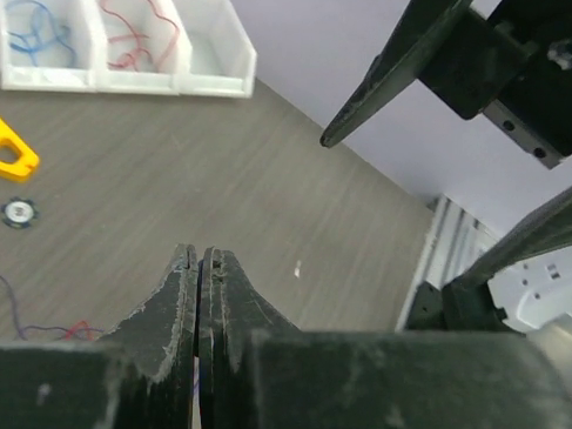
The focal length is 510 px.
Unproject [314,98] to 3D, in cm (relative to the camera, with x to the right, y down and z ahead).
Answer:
(4.7, -20.2, 88.8)

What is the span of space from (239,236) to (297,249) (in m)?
0.087

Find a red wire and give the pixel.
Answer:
(135, 26)

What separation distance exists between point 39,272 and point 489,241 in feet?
2.383

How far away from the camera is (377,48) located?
0.809m

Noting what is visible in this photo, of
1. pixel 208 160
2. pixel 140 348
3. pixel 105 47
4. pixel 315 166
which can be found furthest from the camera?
pixel 315 166

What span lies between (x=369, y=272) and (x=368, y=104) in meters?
0.526

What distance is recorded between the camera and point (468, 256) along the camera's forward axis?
0.866 m

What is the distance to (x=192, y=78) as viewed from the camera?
0.713 meters

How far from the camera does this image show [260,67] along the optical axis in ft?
2.945

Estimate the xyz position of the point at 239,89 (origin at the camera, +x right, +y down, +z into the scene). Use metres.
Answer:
(-0.073, -0.191, 0.768)

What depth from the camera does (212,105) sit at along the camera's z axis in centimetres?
77.5

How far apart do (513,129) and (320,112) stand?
62.6 centimetres

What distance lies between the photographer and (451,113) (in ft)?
2.729

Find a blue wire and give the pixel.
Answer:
[34, 26]

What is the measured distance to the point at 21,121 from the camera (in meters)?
0.590

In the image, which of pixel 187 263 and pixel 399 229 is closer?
pixel 187 263

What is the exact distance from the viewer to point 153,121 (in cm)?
69.6

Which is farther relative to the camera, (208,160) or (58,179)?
(208,160)
